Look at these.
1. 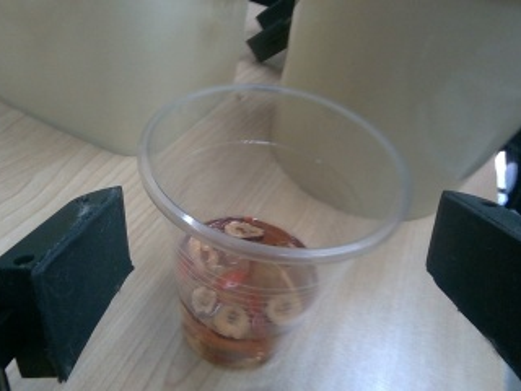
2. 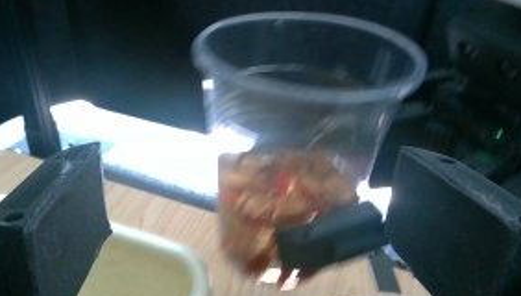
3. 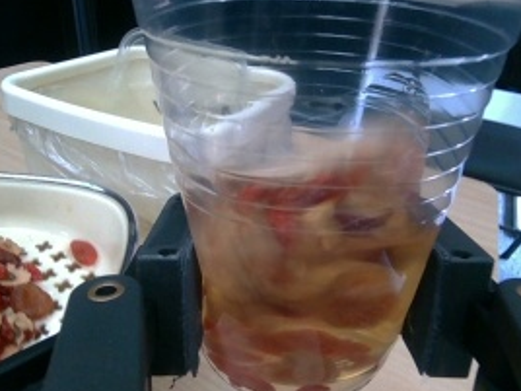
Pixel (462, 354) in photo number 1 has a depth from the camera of 16 cm.
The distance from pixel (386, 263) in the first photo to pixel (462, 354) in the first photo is 5 cm.
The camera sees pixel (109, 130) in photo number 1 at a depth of 21 cm.
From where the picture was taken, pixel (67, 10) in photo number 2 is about 128 cm away.
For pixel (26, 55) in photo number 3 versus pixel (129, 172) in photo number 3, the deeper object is pixel (26, 55) in photo number 3.
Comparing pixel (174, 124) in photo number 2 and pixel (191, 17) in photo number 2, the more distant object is pixel (174, 124) in photo number 2.
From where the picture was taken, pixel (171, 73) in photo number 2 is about 129 cm away.
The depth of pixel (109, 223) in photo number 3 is 19 cm.
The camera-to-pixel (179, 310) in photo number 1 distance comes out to 16 cm.
